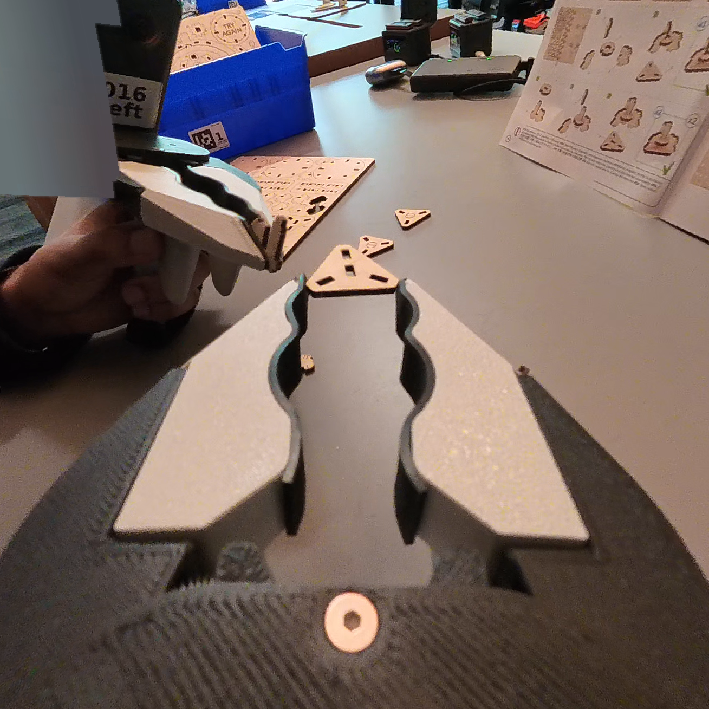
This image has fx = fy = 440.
From where the picture was taken, the surface at (x=352, y=158) is about 17.5 in away.
The estimated distance from the surface at (x=643, y=417) to the surface at (x=686, y=502) is 1.5 in.
The distance from the camera to the surface at (x=643, y=417) is 7.7 in.
